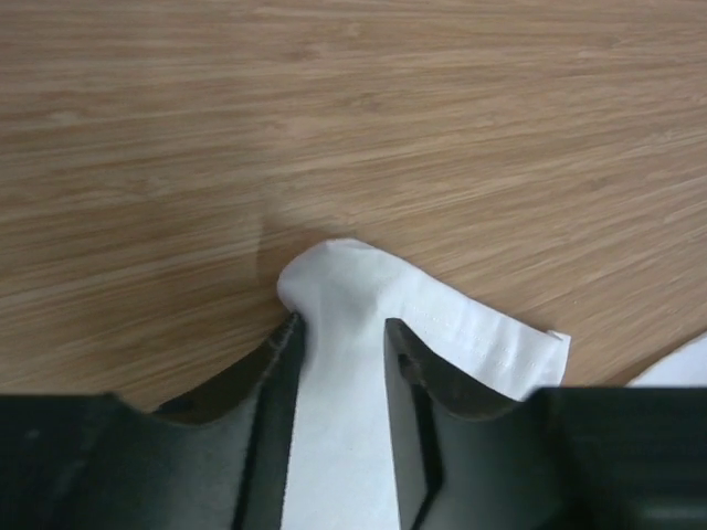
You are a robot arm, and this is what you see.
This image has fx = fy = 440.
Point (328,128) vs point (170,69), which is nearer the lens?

Point (170,69).

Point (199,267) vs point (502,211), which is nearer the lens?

Point (199,267).

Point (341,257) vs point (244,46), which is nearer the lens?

Point (244,46).

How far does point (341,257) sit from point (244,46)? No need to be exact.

0.07 m.

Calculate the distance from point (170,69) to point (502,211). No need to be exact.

0.14 m.

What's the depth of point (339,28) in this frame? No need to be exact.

0.14 m.

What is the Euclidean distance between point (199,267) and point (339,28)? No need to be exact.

0.09 m.

